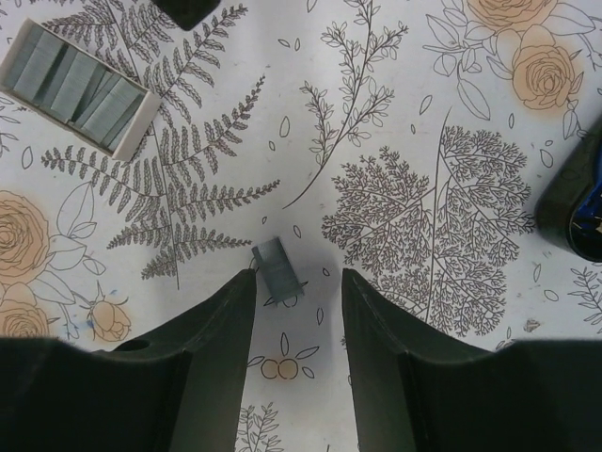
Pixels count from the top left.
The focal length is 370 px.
From this vantage point, how far off is the surface at column 525, row 149? Use centimeters. Digits only.
15.5
Okay, the surface at column 340, row 389 versus the surface at column 114, row 115: which one's closer to the camera?
surface at column 114, row 115
How far is it from the surface at column 5, row 252 over to the surface at column 110, row 395? Use centimeters. Digits only.
15.5
What's the depth of the surface at column 110, row 395 in this frame? Use centimeters. Digits only.
4.4
The surface at column 480, row 287 is how far from the camera? Use centimeters. Digits only.
16.0
In this photo, does the surface at column 512, row 212 lie less than 7 cm from the point the shot was taken from?
No
What's the distance to the surface at column 5, row 252 from the camera position? Use centimeters. Digits only.
15.7
